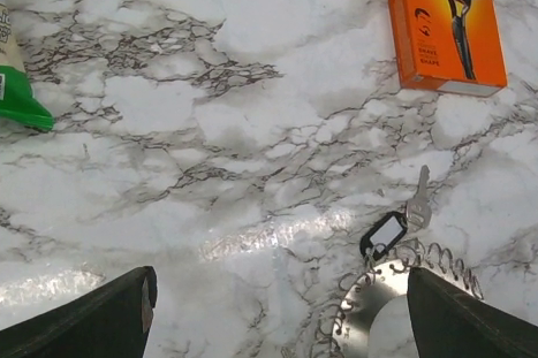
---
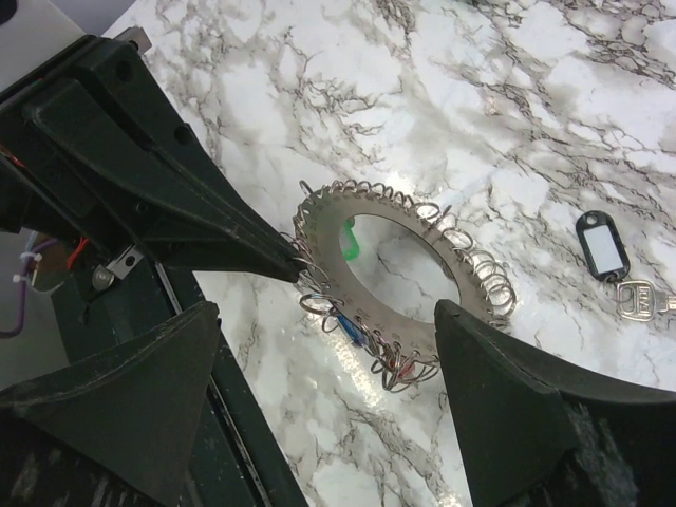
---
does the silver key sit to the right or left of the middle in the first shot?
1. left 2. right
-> 2. right
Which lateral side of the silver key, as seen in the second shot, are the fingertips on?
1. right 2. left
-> 2. left
